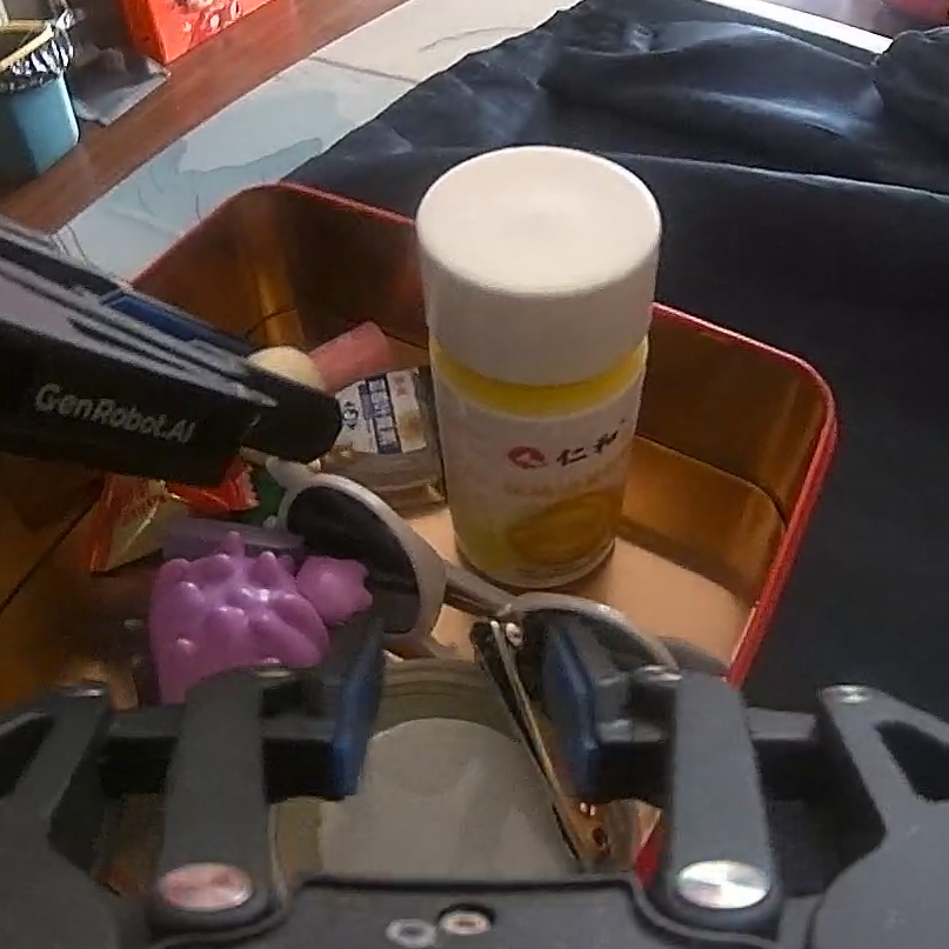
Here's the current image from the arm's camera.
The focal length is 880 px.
**Question:** If you were moving the purple spiky toy instead, would you move it left or right, as the camera sees it, to put it dead centre?
**Answer:** right

**Question:** If the image were rotated 180 degrees, which side would the purple spiky toy be on, left or right?
**Answer:** right

**Question:** Suppose you tipped the photo onto its side so its top edge faced right. Which of the white cap at (540, 369) or the purple spiky toy would sit nearer the right edge?
**Answer:** the white cap

